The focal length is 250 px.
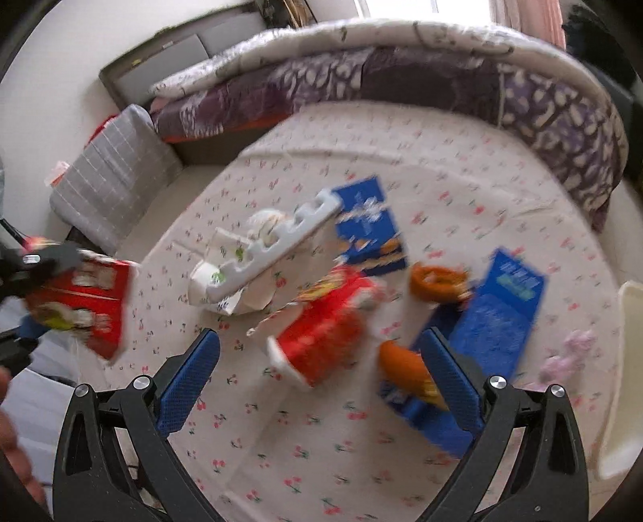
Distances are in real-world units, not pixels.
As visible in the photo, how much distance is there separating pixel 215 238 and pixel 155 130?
117.6 centimetres

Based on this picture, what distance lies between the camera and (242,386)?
0.628 feet

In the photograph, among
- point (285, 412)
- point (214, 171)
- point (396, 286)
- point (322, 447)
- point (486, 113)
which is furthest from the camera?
point (214, 171)

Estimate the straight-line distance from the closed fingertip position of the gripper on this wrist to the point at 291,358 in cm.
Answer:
4.2

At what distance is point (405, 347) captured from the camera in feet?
0.57

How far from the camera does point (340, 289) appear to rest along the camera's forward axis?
0.576ft

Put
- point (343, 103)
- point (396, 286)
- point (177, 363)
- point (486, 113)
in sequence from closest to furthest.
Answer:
point (177, 363) < point (396, 286) < point (486, 113) < point (343, 103)

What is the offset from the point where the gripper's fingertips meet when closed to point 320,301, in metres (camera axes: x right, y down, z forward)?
(-0.002, -0.010, 0.043)

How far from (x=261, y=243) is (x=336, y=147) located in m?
0.20

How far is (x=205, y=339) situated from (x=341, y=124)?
38.0 cm

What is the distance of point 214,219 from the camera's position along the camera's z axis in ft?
1.07

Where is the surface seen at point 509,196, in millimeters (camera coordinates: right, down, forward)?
(206, -72, 208)

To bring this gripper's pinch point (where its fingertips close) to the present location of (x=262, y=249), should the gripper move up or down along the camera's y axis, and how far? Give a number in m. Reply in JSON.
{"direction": "up", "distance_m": 0.048}

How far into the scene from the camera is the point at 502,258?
0.15 meters

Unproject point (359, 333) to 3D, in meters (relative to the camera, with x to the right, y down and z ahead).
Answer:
(0.028, 0.052, 0.174)

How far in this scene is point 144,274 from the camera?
0.32 m

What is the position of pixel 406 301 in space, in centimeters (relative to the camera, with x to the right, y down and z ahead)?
(6.9, 3.2, 19.4)

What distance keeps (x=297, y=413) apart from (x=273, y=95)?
63.3 centimetres

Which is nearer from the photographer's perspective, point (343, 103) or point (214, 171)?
point (343, 103)

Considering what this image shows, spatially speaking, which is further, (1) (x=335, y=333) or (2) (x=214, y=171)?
(2) (x=214, y=171)

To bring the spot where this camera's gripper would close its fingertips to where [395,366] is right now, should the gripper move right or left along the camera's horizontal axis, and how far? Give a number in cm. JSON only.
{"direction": "right", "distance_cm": 4.5}

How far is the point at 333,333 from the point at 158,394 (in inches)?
4.70

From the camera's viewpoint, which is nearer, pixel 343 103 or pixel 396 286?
pixel 396 286

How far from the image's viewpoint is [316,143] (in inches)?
13.32

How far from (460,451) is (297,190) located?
310 mm

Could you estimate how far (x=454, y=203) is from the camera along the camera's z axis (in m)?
0.23

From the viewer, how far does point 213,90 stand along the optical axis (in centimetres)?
66.2
